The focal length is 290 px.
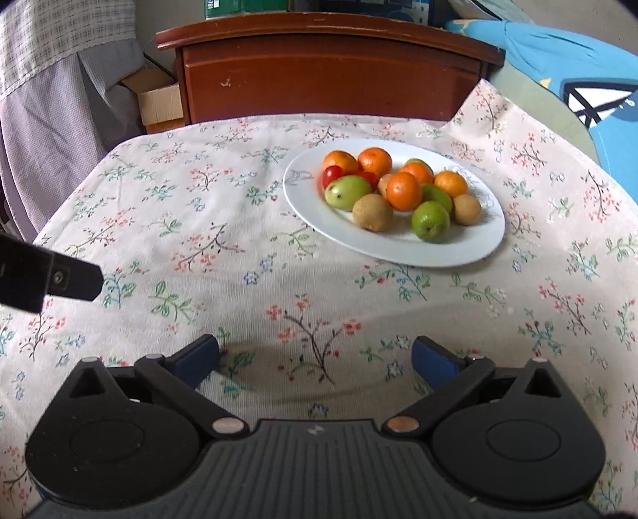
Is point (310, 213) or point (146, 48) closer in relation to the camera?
point (310, 213)

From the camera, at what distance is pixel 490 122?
0.330 metres

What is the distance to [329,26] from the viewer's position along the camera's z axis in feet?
0.920

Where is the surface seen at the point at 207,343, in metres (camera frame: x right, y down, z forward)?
(-0.049, 0.034, 0.127)

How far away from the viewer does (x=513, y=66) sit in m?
0.274

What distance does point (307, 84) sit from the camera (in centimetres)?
35.3

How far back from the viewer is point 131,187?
0.282 m

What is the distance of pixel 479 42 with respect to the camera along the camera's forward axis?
27.7cm

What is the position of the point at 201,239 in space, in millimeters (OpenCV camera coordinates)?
(-88, -22, 219)

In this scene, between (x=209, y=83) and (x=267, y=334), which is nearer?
(x=267, y=334)

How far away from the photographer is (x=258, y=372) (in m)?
0.145

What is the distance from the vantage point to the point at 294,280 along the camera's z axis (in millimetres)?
190

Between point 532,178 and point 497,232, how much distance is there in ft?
0.489

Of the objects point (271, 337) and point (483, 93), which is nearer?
point (271, 337)

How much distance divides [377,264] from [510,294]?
104mm

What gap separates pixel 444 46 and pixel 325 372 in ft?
1.373

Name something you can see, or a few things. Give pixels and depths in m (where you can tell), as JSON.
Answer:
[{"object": "plate", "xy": [319, 223], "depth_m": 0.210}, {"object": "green box", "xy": [244, 7]}, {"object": "fruits", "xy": [398, 192], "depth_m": 0.205}, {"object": "blue cushion", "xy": [577, 88]}]

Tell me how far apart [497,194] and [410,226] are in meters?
0.146
